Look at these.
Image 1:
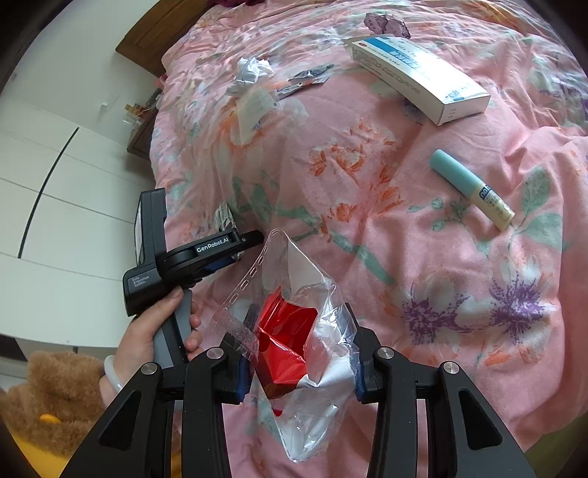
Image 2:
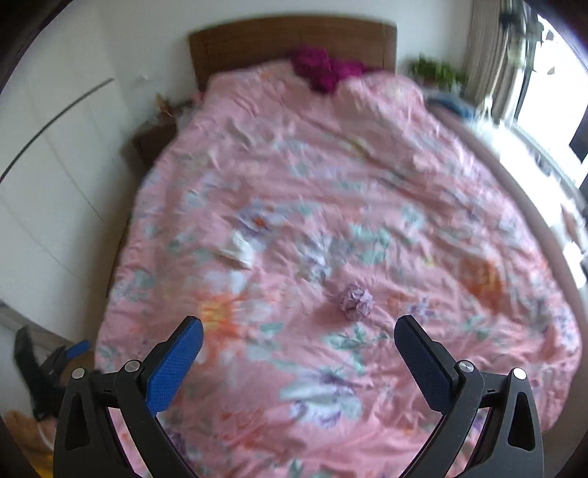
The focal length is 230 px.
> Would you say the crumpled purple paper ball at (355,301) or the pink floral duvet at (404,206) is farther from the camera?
pink floral duvet
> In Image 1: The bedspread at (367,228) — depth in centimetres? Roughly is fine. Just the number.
16
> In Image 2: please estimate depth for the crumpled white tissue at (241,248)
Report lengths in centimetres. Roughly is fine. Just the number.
42
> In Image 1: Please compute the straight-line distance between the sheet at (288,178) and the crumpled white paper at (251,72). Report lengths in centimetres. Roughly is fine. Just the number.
18
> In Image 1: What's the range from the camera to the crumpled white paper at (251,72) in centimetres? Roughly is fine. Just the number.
22
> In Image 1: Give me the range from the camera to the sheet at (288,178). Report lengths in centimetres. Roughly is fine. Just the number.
18
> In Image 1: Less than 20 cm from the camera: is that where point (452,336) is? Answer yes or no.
Yes.
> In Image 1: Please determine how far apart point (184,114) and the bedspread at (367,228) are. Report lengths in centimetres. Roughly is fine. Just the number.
65
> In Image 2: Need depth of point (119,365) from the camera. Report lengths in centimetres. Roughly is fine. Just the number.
36
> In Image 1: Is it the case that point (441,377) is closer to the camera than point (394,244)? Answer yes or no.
Yes.
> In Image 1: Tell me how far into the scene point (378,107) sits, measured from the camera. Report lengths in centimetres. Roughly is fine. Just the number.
15
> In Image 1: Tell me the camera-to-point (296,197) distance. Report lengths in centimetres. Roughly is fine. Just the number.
18
